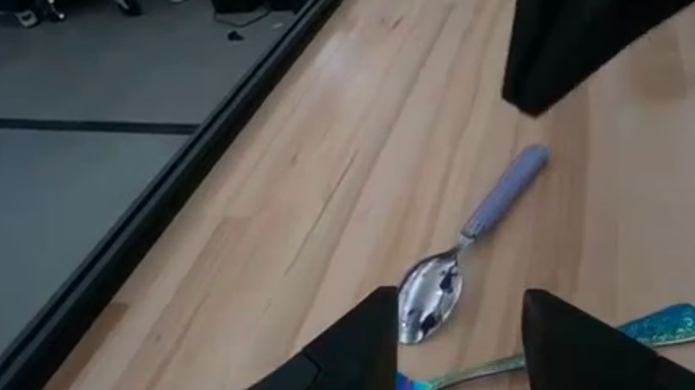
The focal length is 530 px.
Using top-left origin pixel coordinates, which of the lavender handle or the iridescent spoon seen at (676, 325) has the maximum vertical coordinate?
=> The iridescent spoon.
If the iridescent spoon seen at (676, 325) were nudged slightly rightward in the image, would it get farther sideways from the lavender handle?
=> Yes.
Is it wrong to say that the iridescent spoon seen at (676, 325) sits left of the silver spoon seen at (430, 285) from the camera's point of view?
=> Yes.
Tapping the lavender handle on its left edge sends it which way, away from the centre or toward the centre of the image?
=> Away from the centre.
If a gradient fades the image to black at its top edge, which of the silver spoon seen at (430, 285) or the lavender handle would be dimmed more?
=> The lavender handle.
